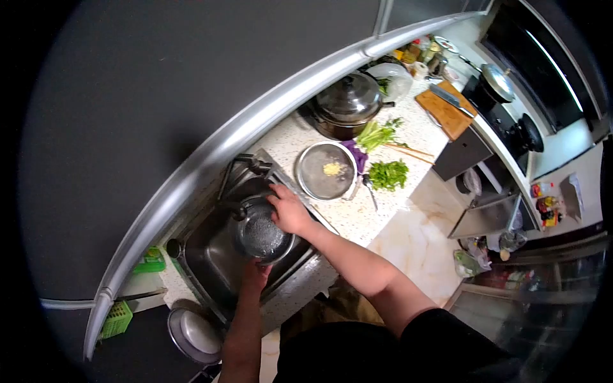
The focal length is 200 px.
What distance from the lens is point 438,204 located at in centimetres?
147.3

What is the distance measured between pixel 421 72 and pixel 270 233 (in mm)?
1087

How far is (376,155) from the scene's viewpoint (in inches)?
29.45

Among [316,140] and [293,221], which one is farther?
[316,140]

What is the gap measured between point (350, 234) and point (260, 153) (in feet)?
1.520

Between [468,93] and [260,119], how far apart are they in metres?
1.354

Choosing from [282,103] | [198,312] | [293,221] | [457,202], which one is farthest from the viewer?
[457,202]

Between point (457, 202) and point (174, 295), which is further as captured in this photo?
point (457, 202)

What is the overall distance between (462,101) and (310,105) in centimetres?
92.3

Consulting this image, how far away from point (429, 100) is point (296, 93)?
3.270ft

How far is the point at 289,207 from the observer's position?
1.584 ft

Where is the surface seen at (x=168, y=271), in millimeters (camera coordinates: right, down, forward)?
(-634, 369, 599)

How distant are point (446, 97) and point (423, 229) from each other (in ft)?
3.458

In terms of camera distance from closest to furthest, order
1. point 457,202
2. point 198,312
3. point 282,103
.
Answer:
point 282,103, point 198,312, point 457,202

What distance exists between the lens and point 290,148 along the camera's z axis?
75.3 cm

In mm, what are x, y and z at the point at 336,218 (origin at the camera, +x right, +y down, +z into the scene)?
(68, 119, 683)

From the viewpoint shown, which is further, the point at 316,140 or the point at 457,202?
the point at 457,202

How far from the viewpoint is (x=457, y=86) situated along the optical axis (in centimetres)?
89.5

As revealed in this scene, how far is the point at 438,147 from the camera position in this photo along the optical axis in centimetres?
77.5

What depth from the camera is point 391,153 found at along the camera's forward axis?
757 millimetres

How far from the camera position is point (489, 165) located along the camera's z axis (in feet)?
3.429

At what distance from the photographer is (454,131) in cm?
79.9

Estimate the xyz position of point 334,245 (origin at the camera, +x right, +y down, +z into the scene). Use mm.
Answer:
(35, 126, 397)
